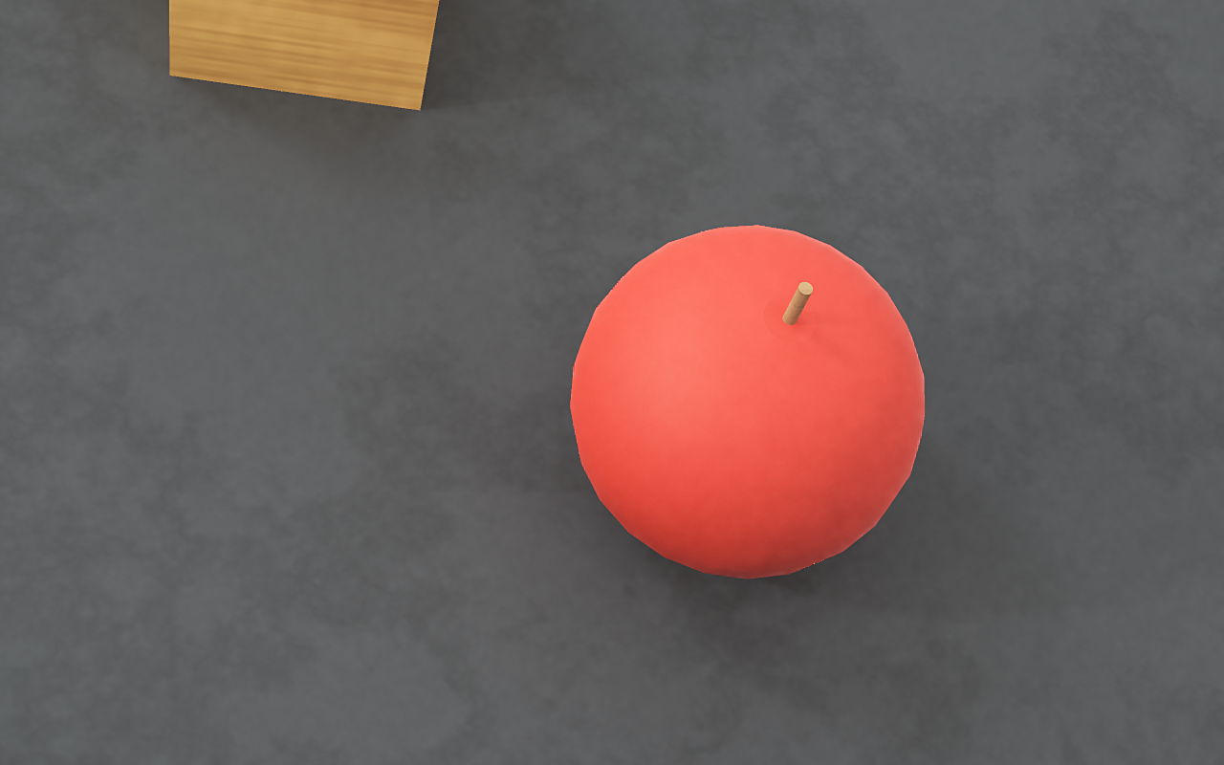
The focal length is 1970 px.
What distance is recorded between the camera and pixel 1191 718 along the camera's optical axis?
1.261 feet

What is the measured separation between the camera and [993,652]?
1.257 feet

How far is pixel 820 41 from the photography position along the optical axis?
451 mm

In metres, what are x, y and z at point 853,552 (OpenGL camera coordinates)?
(0.048, -0.034, -0.388)

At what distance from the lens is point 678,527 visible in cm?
34.4

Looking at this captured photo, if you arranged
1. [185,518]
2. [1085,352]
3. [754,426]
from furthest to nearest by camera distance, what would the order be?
1. [1085,352]
2. [185,518]
3. [754,426]

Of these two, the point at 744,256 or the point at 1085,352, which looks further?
the point at 1085,352

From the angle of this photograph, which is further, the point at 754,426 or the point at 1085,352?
the point at 1085,352

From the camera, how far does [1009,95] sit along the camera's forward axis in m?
0.454

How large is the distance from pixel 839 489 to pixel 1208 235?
151 millimetres

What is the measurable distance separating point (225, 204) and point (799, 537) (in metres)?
0.140

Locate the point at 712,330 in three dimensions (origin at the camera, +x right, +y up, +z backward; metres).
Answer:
(0.017, 0.009, -0.337)

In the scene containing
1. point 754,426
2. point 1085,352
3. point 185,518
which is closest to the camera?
point 754,426

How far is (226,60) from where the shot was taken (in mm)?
407

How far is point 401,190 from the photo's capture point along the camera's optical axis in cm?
40.9

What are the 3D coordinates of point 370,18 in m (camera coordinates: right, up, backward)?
(-0.048, 0.073, -0.394)

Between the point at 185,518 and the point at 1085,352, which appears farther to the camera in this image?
the point at 1085,352

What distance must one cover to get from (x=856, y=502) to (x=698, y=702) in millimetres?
52

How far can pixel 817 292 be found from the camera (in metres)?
0.344

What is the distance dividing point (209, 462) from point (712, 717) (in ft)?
0.348

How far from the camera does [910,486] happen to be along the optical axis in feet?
1.305

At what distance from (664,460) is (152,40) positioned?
15.7 centimetres

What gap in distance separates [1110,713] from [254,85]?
0.709ft
